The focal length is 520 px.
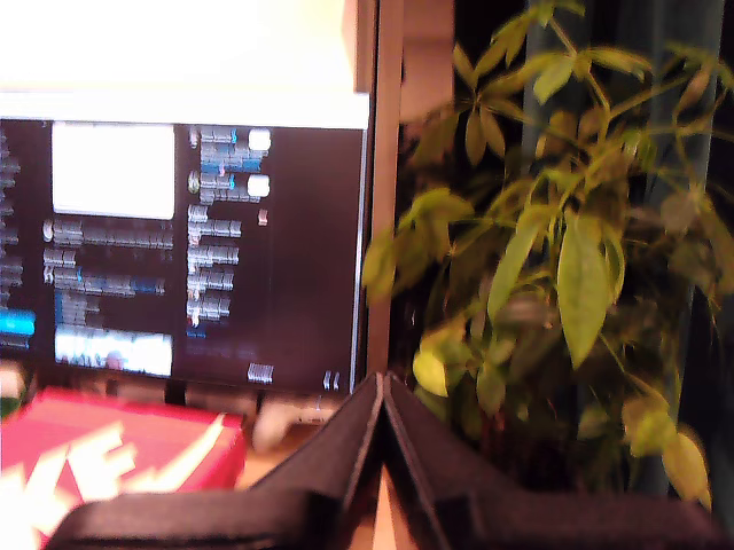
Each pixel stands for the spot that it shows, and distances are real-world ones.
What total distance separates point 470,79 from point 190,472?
0.492 meters

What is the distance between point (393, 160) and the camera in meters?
0.535

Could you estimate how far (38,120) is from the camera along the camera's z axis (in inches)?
22.63

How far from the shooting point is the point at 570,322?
0.296 m

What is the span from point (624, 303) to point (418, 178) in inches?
9.81

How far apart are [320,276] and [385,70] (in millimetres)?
221

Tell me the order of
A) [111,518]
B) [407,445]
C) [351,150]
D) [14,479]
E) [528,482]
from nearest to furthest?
[111,518], [407,445], [14,479], [351,150], [528,482]

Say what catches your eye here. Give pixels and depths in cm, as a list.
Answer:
- box [116,453]: 45.6 cm

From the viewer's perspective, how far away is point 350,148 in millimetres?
518

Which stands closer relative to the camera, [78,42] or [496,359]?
[496,359]

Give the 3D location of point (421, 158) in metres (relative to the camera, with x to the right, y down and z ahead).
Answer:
(0.054, -0.131, 0.588)

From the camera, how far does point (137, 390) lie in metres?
0.630

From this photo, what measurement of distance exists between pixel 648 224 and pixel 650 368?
13.2 centimetres

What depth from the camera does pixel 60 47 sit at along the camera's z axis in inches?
22.37

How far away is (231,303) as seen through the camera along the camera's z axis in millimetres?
561

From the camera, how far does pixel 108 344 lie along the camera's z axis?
0.593 metres

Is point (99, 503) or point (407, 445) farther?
point (407, 445)

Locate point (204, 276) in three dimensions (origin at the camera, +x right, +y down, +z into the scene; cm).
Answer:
(-18.2, 0.2, 56.2)
